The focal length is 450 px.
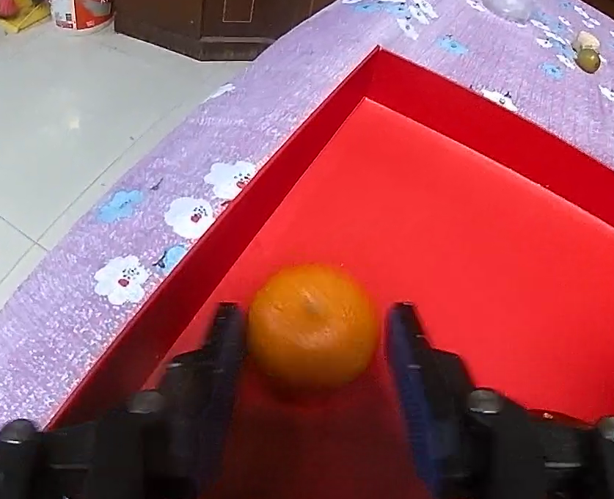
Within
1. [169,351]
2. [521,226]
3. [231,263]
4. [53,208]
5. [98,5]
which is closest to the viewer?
[169,351]

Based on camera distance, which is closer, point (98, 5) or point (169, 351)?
point (169, 351)

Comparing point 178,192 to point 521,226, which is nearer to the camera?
point 178,192

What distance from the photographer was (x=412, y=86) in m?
0.224

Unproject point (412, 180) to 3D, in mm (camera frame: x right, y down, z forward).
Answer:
(50, -32, 208)

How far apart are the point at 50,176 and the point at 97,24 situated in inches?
31.33

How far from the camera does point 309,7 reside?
53.10 inches

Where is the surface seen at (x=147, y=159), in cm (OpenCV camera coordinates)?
(-7.2, -3.9, 19.1)

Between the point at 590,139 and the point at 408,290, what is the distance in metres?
0.220

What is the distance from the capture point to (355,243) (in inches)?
7.09

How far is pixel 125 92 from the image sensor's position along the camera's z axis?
4.326ft

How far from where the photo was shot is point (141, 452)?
67 mm

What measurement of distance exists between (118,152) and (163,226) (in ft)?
3.777

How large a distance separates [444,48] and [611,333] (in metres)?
0.236

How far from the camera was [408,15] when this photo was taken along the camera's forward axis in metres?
0.310

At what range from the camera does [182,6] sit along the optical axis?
1.328 meters

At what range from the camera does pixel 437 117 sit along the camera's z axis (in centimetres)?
23.0

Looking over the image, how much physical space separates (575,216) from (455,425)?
0.194 m

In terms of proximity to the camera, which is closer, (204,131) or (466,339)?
(466,339)

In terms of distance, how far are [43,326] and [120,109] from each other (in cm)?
132.1

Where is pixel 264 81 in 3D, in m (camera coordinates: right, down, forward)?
(-0.024, -0.092, 0.235)

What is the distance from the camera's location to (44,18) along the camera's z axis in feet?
4.882

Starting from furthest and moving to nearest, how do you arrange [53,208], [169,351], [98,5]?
[98,5] → [53,208] → [169,351]
